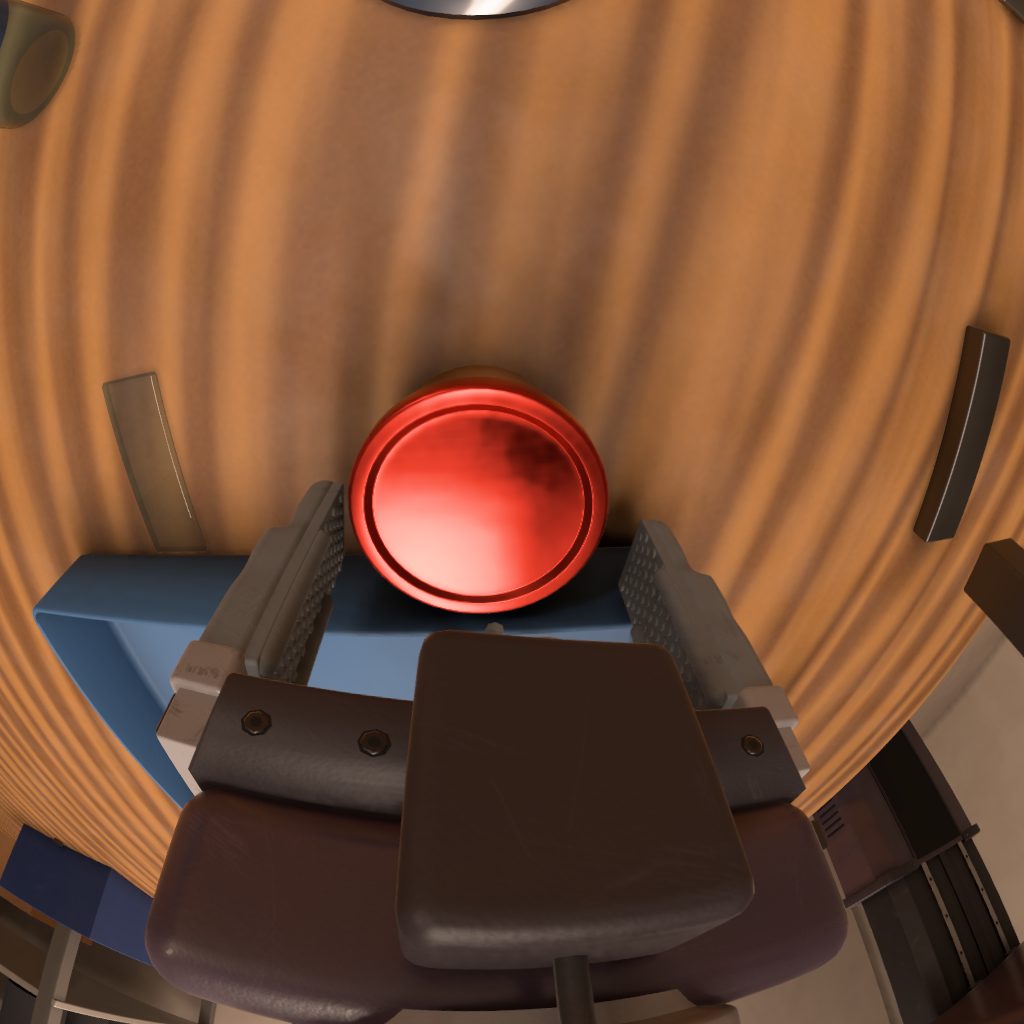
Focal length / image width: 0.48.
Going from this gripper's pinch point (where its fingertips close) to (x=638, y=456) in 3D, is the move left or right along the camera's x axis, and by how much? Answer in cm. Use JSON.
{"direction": "right", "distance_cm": 5.6}

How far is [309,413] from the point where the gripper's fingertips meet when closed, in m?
0.082

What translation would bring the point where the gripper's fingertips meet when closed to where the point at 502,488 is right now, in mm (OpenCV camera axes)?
(4, -15, -24)

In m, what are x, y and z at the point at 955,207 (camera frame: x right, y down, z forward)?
(0.203, -0.139, 0.126)

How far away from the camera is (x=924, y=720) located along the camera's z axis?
6.429 ft

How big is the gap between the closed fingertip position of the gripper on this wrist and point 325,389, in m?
0.080

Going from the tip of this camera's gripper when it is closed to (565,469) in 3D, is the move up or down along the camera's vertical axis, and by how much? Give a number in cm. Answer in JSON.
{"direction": "up", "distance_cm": 2.0}

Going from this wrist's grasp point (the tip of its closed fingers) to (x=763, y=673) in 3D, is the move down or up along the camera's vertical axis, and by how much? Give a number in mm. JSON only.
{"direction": "down", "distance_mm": 29}

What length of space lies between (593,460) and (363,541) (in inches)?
2.73

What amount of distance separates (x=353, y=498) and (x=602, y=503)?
0.228ft

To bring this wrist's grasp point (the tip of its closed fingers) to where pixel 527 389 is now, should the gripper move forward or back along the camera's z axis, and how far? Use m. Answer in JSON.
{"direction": "back", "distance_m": 0.035}

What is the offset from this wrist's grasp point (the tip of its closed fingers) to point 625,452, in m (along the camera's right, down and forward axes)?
(0.051, -0.031, 0.026)

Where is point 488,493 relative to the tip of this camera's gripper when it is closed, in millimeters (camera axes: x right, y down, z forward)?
(1, -13, -23)

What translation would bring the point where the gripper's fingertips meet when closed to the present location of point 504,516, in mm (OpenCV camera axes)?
(5, -7, -19)

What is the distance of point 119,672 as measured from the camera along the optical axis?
0.699 ft

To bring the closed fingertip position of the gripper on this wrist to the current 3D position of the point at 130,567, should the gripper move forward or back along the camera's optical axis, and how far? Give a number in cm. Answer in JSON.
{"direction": "forward", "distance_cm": 2.4}

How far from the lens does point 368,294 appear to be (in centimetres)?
14.9

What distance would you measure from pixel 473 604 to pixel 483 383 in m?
0.070

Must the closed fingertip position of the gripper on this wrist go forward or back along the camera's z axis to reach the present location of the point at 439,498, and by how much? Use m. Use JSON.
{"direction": "back", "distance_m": 0.023}

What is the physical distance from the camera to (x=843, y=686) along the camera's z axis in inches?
11.15
